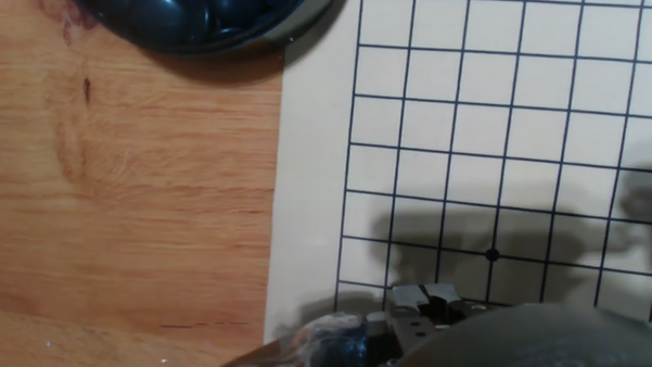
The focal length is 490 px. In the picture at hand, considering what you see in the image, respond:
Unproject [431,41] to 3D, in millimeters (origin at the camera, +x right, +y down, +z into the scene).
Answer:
(48, -64, 222)

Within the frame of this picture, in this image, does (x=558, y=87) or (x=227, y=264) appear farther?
(x=227, y=264)

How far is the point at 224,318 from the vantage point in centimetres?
25.7

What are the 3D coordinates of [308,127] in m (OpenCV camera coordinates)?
(-0.008, -0.027, 0.238)

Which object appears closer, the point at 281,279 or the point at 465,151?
the point at 465,151

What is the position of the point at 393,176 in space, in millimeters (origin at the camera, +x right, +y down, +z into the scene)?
(32, -3, 232)

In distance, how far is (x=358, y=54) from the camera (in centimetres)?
22.9

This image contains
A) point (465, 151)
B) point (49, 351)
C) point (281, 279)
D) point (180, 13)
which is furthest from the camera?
point (49, 351)

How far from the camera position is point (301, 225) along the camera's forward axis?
244mm

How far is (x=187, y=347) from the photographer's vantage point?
263 mm

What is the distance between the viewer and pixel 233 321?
256 mm

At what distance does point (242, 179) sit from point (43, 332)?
148 mm

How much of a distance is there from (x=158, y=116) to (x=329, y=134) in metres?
0.088

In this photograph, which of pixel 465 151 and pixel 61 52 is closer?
pixel 465 151

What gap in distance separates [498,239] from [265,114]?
0.413 feet

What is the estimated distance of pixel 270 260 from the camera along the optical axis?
9.80 inches

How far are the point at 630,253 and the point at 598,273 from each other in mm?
16

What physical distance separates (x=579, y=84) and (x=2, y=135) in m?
0.291

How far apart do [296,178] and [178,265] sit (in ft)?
0.261

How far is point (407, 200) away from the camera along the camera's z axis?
0.761 feet

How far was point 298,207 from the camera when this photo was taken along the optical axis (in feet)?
0.797

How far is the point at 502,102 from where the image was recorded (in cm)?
21.9

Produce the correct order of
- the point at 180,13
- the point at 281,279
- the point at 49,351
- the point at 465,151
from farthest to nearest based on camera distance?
the point at 49,351 → the point at 281,279 → the point at 465,151 → the point at 180,13
